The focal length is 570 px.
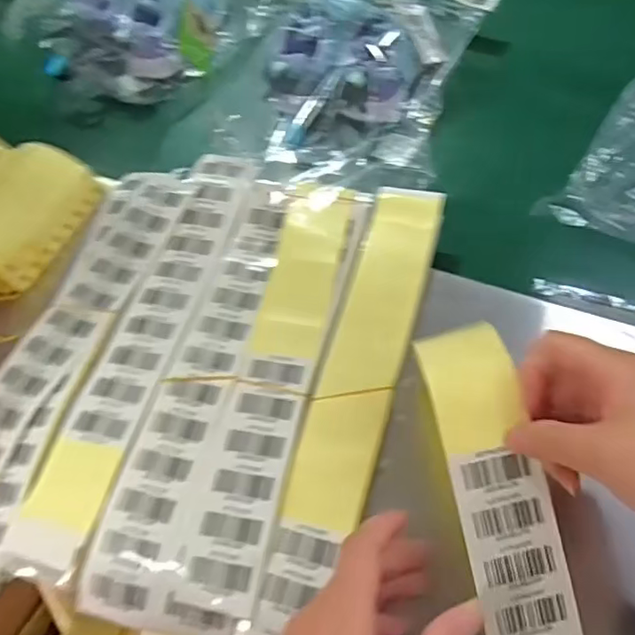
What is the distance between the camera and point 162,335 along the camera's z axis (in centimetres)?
44.0

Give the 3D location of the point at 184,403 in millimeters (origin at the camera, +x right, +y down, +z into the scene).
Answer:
(-90, 57, 409)

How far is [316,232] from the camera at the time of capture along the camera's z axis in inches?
17.73

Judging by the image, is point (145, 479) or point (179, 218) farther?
point (179, 218)

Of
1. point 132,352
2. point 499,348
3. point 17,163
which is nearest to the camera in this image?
point 499,348

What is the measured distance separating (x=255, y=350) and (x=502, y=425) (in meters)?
0.18

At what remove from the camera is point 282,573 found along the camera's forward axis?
1.166 feet

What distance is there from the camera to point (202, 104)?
0.62 metres

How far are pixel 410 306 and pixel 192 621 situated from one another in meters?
0.24

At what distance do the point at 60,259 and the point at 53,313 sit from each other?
0.06 m

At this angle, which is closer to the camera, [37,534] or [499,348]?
[499,348]

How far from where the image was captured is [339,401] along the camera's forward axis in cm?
39.3

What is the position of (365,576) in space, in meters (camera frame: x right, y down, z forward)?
(0.024, 0.121, 0.280)

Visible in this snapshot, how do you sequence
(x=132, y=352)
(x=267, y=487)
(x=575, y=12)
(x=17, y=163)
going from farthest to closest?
(x=575, y=12)
(x=17, y=163)
(x=132, y=352)
(x=267, y=487)

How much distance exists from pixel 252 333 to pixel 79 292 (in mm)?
148

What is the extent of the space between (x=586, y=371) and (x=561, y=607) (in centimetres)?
13.0

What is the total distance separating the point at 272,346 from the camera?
0.42m

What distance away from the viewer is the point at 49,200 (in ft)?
1.64

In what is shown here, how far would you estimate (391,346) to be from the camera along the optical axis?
405 mm

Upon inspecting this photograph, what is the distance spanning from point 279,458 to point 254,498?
0.03 m

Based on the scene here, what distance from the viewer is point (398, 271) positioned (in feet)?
1.39

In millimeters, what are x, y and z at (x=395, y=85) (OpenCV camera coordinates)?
(74, -220, 519)

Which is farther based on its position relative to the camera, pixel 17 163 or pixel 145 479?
pixel 17 163
